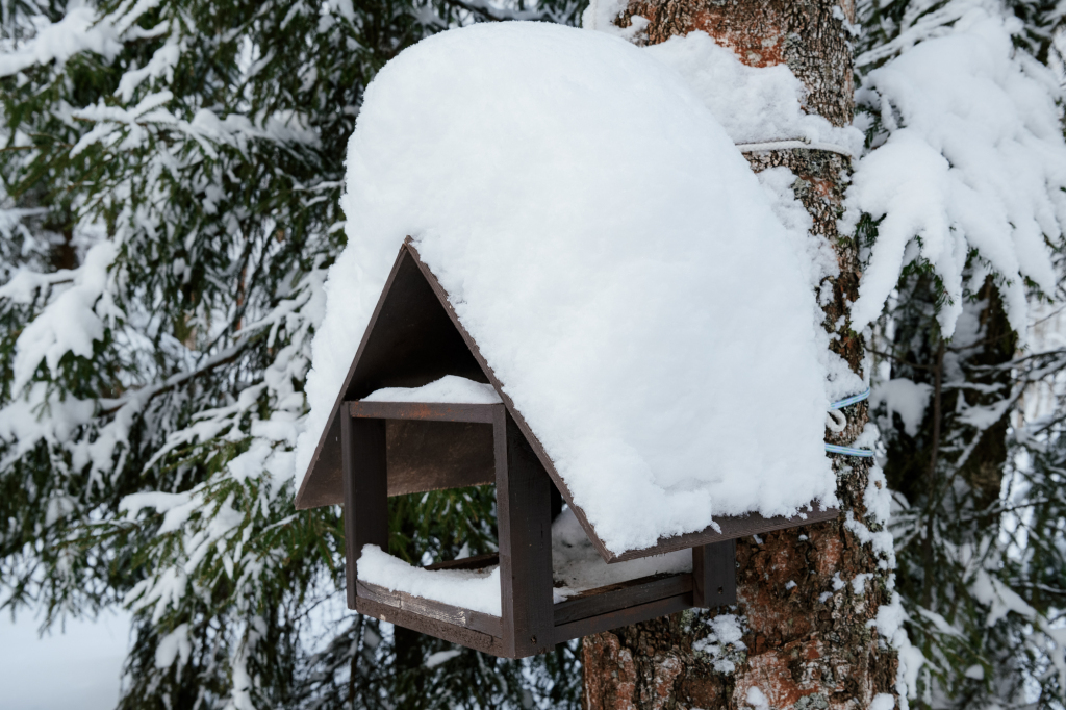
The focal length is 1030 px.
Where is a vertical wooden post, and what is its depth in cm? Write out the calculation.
Position in the image: (524, 541)
Edge pixels: (502, 407), (530, 655)
Apparent span = √((530 − 502)² + (655 − 407)²) = 250 px
Physical span ≈ 16.4 cm
Depth = focal length × physical span / apparent span = 1030 × 16.4 / 250 = 67.6 cm
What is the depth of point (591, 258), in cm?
65.9
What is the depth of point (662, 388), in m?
0.648
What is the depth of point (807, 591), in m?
0.832
